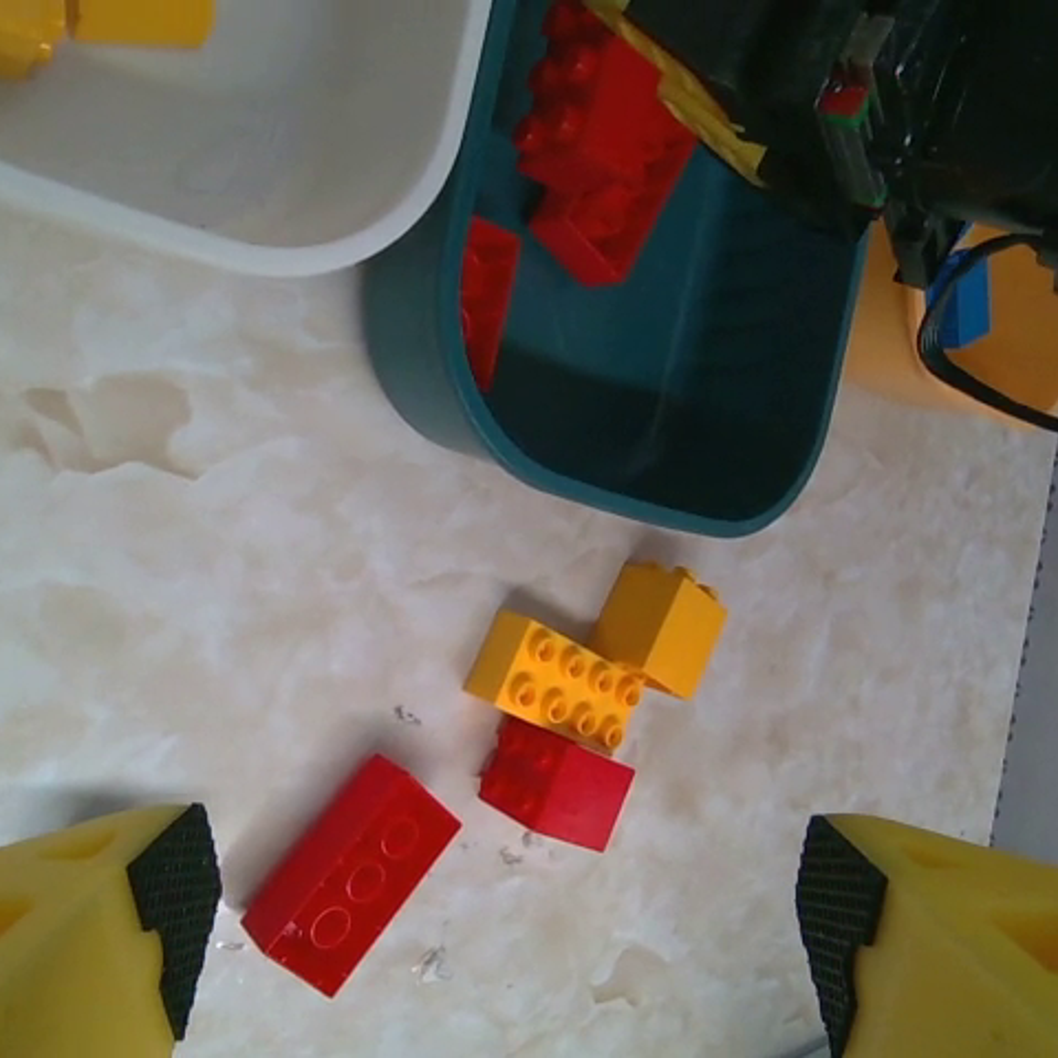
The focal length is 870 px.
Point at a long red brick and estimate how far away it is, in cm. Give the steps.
Location: (351, 876)
Opposite edges: (280, 963), (416, 781)
Size in pixels = sqrt((416 - 280)**2 + (963 - 781)**2) = 227 px
Physical size ~ 6.3 cm
Distance = focal length * physical size / size in pixels = 870 * 6.3 / 227 = 24.1 cm
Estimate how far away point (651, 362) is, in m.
0.333
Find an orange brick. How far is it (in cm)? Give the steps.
Location: (556, 682)
Opposite edges: (538, 723), (576, 641)
Size in pixels = sqrt((576 - 538)**2 + (723 - 641)**2) = 90 px
Physical size ~ 3.1 cm
Distance = focal length * physical size / size in pixels = 870 * 3.1 / 90 = 30.0 cm
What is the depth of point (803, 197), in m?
0.214
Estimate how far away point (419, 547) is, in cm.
28.4
